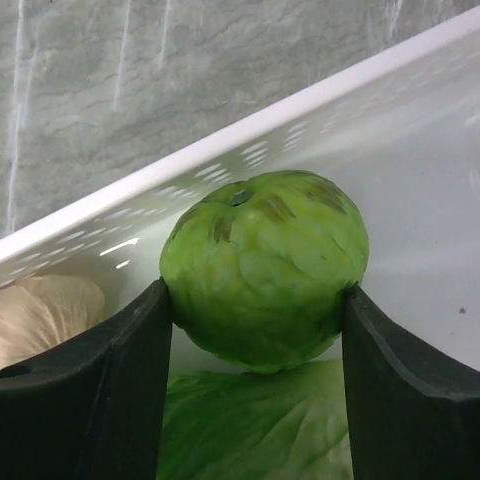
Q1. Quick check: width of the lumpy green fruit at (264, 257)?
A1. 5.6 centimetres

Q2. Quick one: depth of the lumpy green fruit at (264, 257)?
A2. 12.2 centimetres

